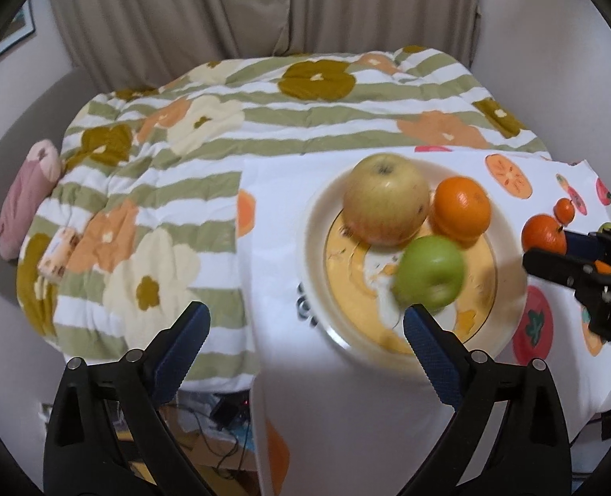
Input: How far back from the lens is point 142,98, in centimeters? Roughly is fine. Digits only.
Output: 75
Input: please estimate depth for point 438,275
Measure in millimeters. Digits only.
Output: 135
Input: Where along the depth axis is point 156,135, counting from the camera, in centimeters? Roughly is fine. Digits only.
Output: 60
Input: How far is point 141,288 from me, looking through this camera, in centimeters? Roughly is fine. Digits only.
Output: 40
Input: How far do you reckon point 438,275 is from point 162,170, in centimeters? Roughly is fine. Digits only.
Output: 68
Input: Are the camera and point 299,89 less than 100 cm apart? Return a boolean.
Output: True
